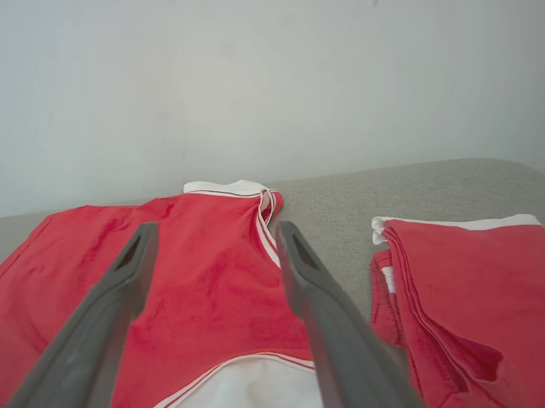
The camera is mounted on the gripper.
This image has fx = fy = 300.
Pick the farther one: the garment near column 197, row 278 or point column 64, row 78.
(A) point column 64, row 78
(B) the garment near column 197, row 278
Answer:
(A) point column 64, row 78
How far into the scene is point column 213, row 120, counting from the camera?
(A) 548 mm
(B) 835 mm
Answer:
(A) 548 mm
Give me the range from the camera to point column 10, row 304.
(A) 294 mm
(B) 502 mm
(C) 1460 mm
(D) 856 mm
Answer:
(A) 294 mm
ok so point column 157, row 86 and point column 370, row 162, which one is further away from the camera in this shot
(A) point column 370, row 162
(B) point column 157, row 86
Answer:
(A) point column 370, row 162
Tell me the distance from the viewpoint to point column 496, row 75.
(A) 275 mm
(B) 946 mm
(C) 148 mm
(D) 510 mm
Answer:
(D) 510 mm
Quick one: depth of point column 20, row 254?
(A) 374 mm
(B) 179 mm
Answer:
(A) 374 mm
